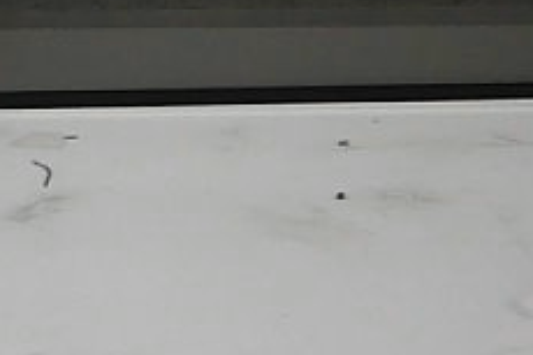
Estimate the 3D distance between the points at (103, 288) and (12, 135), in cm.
18.4
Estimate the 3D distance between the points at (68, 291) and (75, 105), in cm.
21.4
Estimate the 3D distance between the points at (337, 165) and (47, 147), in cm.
15.7
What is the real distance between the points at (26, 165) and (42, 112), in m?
0.07
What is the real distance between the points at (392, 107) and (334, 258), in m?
0.18
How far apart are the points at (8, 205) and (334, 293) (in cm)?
17.6
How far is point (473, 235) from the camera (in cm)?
51.2
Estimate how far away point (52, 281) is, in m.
0.48
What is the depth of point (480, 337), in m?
0.43
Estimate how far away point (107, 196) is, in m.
0.56
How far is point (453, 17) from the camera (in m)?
0.65
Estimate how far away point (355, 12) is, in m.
0.64
